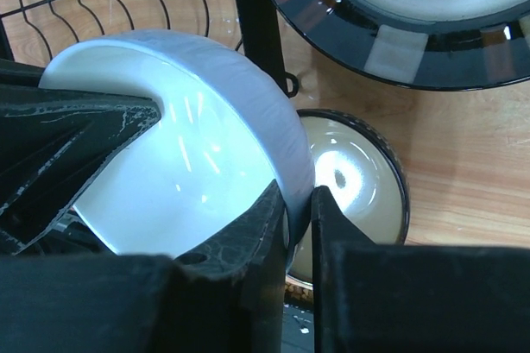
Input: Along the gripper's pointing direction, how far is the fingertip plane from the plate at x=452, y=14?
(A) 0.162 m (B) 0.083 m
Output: B
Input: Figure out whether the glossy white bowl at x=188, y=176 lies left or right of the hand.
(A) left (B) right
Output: A
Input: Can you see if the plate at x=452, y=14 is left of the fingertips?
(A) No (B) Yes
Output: A
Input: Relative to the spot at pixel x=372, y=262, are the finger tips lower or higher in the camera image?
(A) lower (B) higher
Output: B
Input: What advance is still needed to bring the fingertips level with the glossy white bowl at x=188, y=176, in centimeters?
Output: 2.4 cm
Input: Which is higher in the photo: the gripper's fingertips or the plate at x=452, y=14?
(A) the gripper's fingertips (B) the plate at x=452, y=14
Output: B
